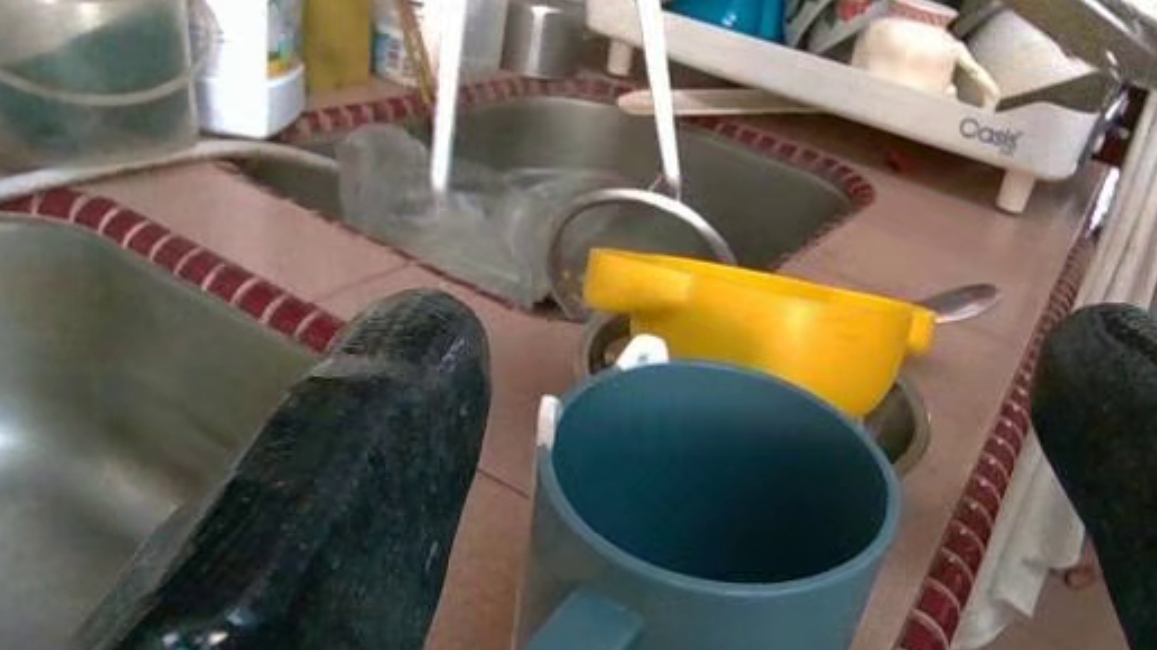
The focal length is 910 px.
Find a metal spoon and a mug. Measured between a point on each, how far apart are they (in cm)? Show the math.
Metal spoon: pixel (963, 303), depth ≈ 42.3 cm
Mug: pixel (714, 518), depth ≈ 25.4 cm
Offset in the image plane ≈ 13.2 cm
Depth offset = 42.3 − 25.4 = 16.9 cm
Distance = √(offset in the image plane² + depth offset²) = √(13.2² + 16.9²) = 21.4 cm
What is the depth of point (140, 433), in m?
0.460
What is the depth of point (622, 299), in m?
0.317
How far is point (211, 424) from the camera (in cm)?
43.3
